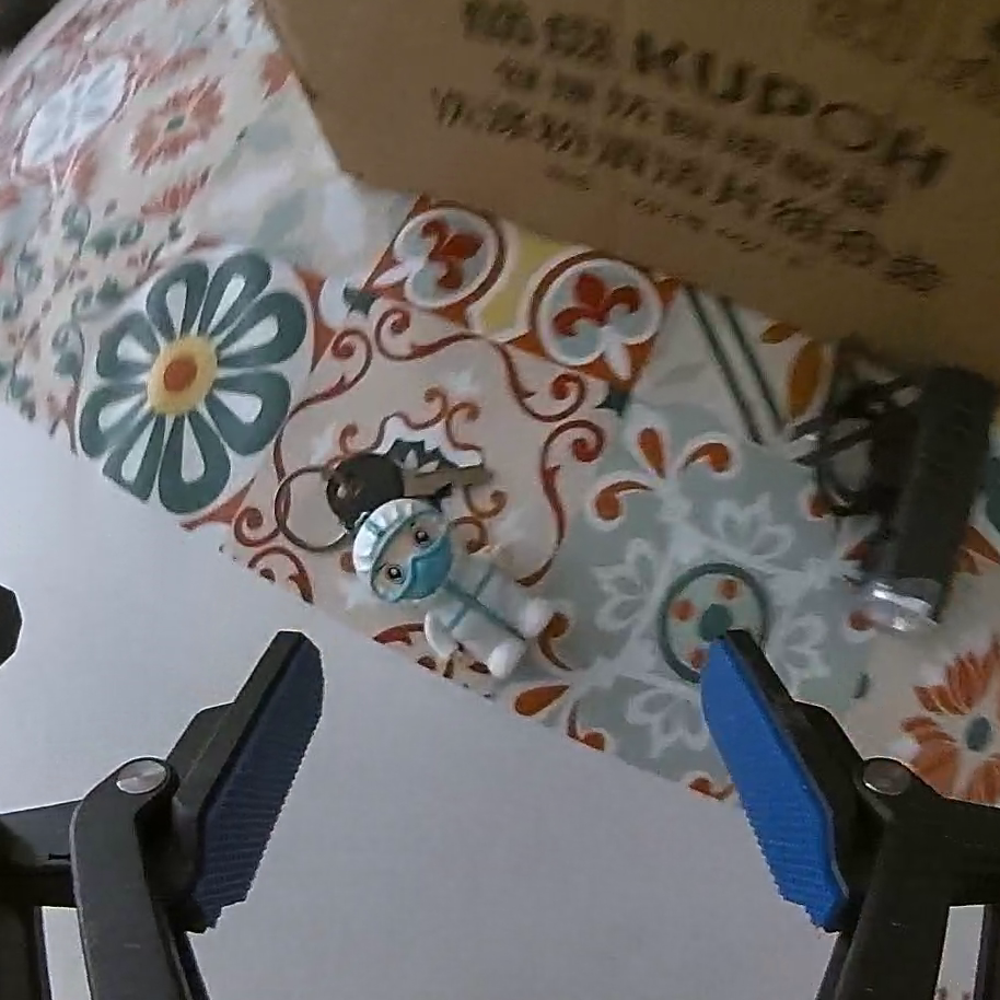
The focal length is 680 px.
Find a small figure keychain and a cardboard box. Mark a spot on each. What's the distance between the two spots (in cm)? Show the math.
Small figure keychain: pixel (404, 553), depth ≈ 15.6 cm
Cardboard box: pixel (812, 19), depth ≈ 8.8 cm
Difference in the image plane ≈ 12.3 cm
Depth difference = 15.6 - 8.8 = 6.8 cm
Straight-line distance = √(difference in the image plane² + depth difference²) = √(12.3² + 6.8²) = 14.1 cm
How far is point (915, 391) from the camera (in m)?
0.17
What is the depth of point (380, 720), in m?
0.17
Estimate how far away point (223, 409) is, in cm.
20.2
